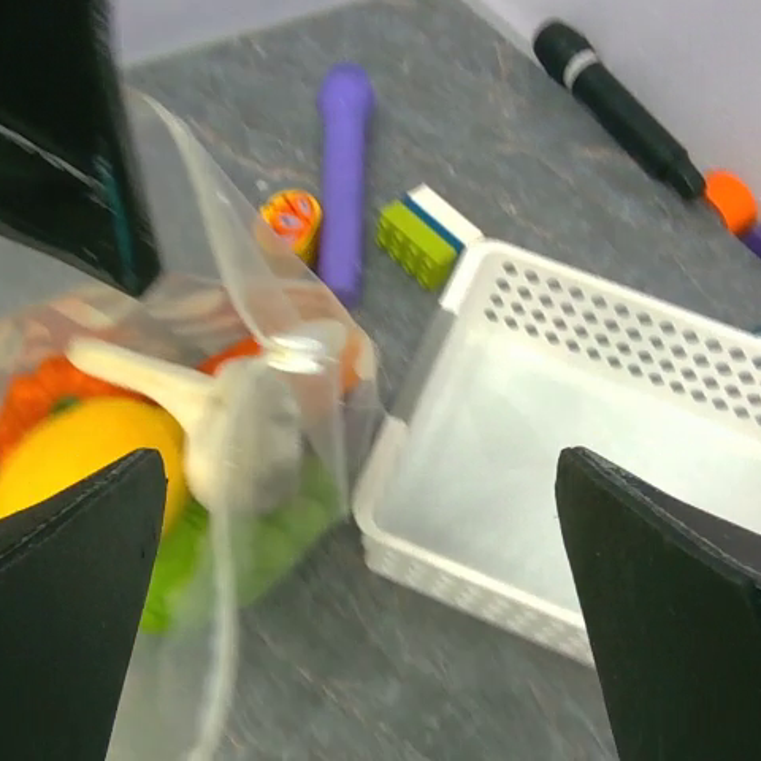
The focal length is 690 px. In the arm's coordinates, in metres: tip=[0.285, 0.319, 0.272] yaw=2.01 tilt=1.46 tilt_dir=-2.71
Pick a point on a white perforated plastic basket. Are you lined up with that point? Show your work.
White perforated plastic basket: at (565, 363)
Going straight down, the gripper lands at: (312, 672)
Gap right in the image ~ 0.166 m
Gap up in the image ~ 0.202 m
Image right, in the arm's axes = (cos(yaw), sin(yaw)) = (cos(2.01), sin(2.01)) = (-0.425, 0.905)
Image up, in the arm's axes = (-sin(yaw), cos(yaw)) = (-0.905, -0.425)
Move = gap right * image right + gap up * image up = 0.166 * (-0.425, 0.905) + 0.202 * (-0.905, -0.425) = (-0.253, 0.064) m
Target = tip + move = (0.285, 0.319) + (-0.253, 0.064) = (0.032, 0.383) m
Distance to move = sqrt((-0.253)**2 + 0.064**2) = 0.261 m
Lined up (within 0.02 m)? 0.261 >= 0.02, so no
